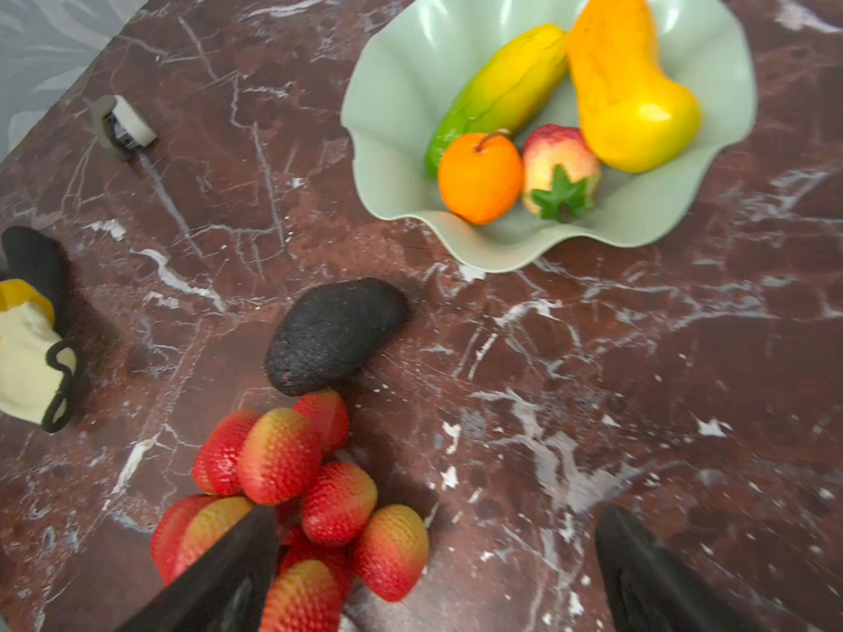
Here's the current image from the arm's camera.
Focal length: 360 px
[request] Distance and direction, both horizontal and vertical, from the gripper's aim to the pale green fruit bowl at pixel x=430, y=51? Reply in plain English.
[reply] Needs 0.2 cm to the right and 13.3 cm up to point at the pale green fruit bowl.
[request] Distance and direction, both horizontal and vertical, from the gripper's aim to the orange fruit? Reply in plain English.
[reply] Needs 3.1 cm to the right and 7.0 cm up to point at the orange fruit.
[request] Find: distance between gripper tips and the dark avocado. Reply in plain English.
[reply] About 12.9 cm from the dark avocado.
[request] Please estimate how far the orange fruit lies ahead of the gripper tips along its pointing axis. Reply in plain English.
[reply] About 15.4 cm along the axis.
